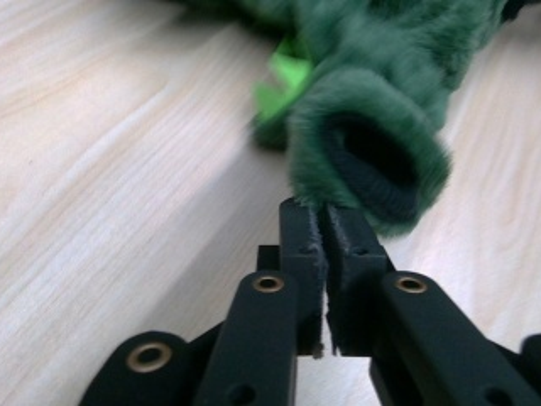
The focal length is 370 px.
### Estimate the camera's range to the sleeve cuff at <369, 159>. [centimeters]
Somewhere near 10 cm.

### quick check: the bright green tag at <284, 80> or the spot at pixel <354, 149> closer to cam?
The spot at pixel <354, 149>, by the look of it.

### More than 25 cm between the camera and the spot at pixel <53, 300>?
No

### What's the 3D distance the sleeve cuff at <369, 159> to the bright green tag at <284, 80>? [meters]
Roughly 0.08 m in a straight line.

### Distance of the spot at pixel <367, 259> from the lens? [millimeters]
Close to 75 mm.

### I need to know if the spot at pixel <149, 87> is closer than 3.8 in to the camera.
No

